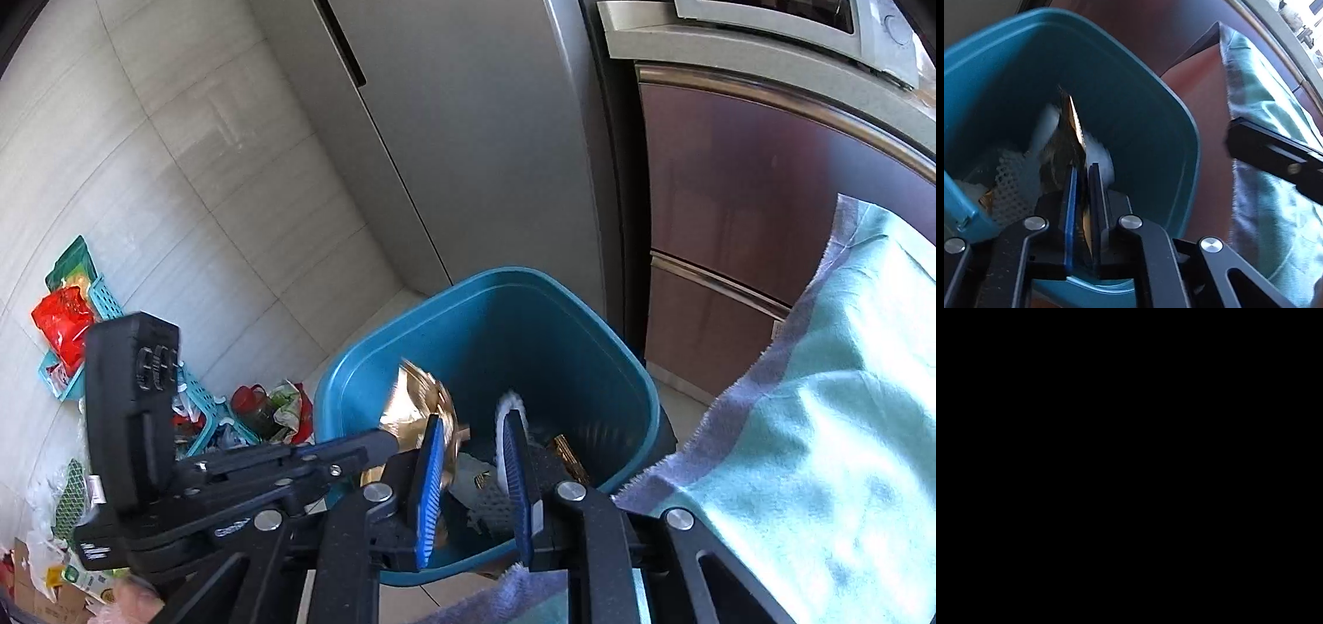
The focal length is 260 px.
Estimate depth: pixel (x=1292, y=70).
about 620 mm

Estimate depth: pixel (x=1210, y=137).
about 245 mm

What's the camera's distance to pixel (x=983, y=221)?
about 90 mm

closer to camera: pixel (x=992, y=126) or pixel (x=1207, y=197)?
pixel (x=1207, y=197)

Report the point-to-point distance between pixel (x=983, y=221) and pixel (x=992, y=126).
about 179 mm

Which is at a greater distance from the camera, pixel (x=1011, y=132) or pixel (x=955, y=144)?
pixel (x=1011, y=132)

